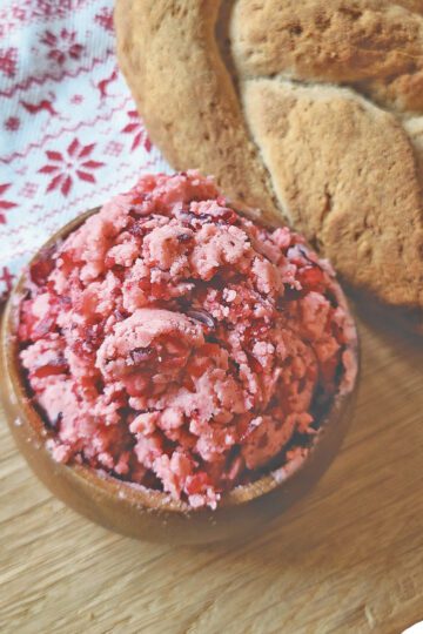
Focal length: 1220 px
Operator: How far is the pink cranberry butter at x=181, y=341 from where the picture was taken in inches? Roughly is fine. Use a full sentence.
Robot: Seen from the camera, the pink cranberry butter at x=181, y=341 lies at a depth of 14 in.
Operator: please estimate depth for the spot at x=420, y=257
Answer in inches. Roughly is fine. Use a full sentence.
Robot: In this image, the depth of the spot at x=420, y=257 is roughly 16 in.
Operator: Quick one: depth of the spot at x=41, y=537 in inches? Roughly is fine. Use a full sentence.
Robot: The camera is separated from the spot at x=41, y=537 by 16 in.
